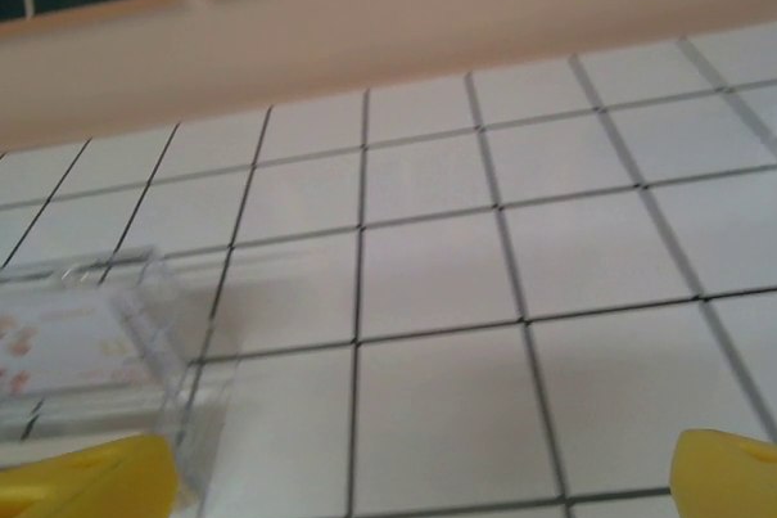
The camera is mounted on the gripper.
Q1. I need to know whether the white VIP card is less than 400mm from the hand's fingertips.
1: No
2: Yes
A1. 2

